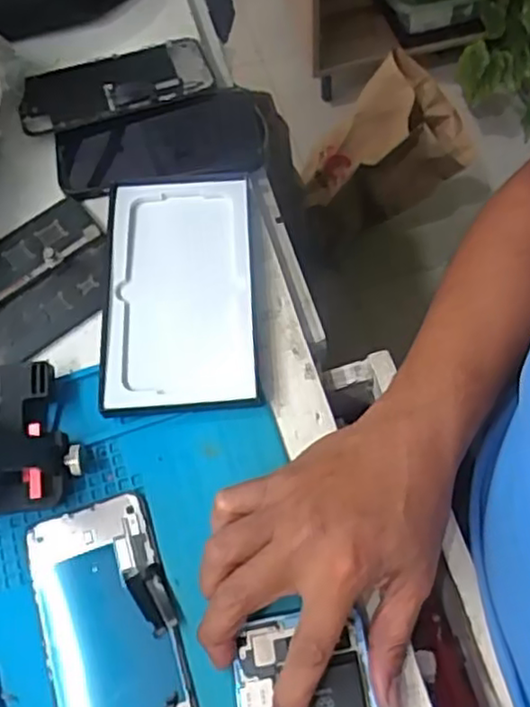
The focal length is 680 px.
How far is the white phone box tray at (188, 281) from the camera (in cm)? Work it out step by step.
Endpoints: (179, 182), (179, 408)
True size ≈ 15.0 cm
Size in pixels = 408 - 182 = 226 px
Depth = focal length × true size / size in pixels = 680 × 15.0 / 226 = 45.1 cm
